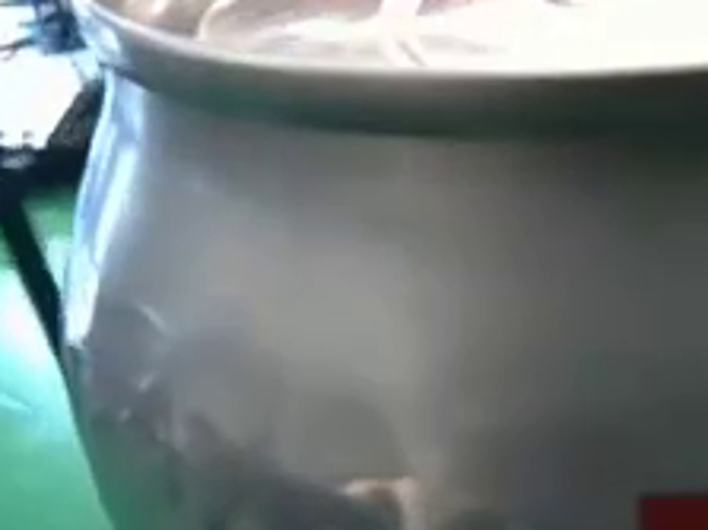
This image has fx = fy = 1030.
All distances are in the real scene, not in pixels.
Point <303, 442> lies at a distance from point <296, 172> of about 1.3 centimetres.
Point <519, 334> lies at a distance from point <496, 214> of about 0.6 centimetres.
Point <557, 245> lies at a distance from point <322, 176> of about 1.2 centimetres.
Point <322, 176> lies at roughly 5.1 centimetres from the camera.
